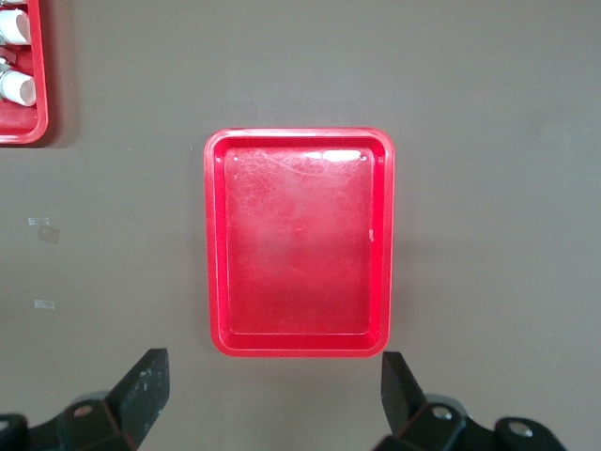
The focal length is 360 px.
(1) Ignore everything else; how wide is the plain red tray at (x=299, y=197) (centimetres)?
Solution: 26.5
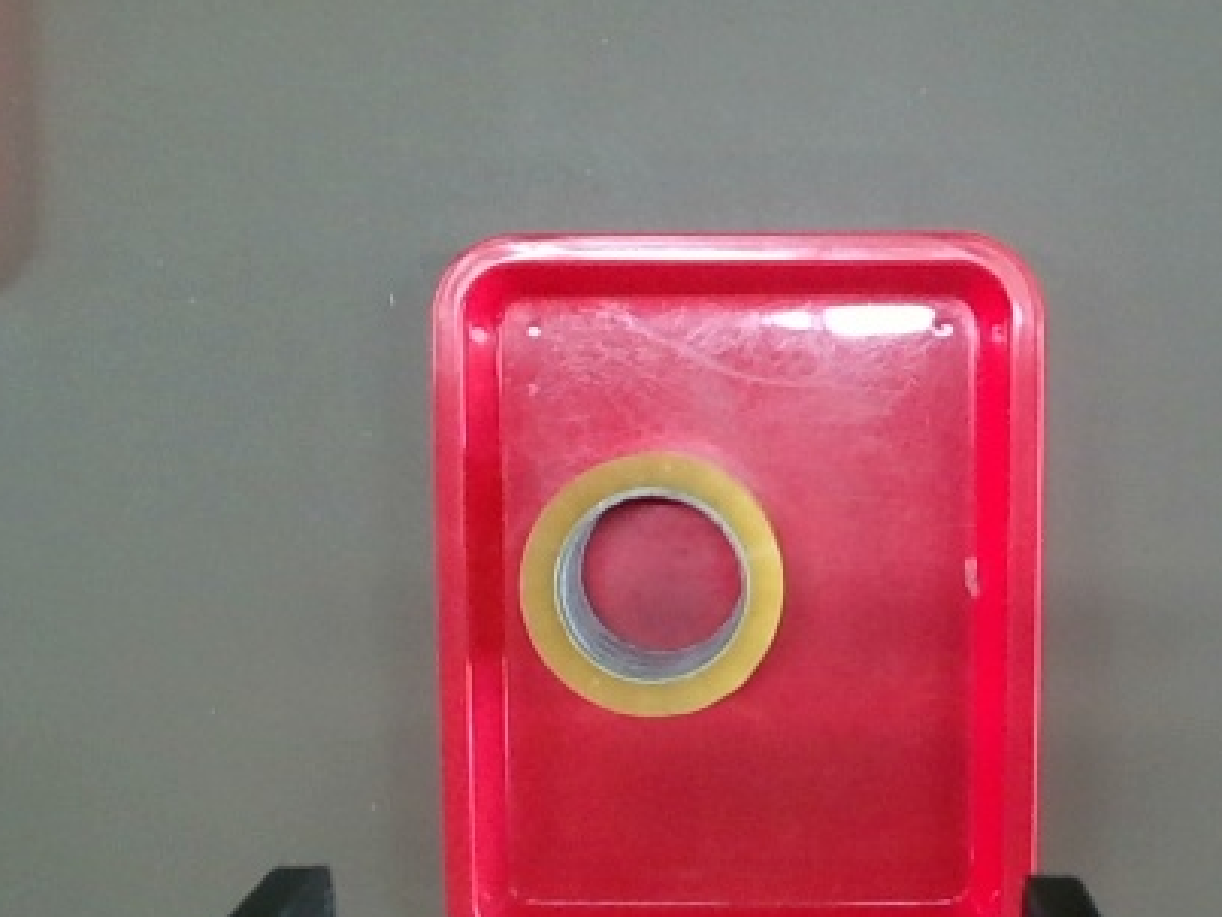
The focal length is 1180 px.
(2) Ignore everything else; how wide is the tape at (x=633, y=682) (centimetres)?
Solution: 11.0
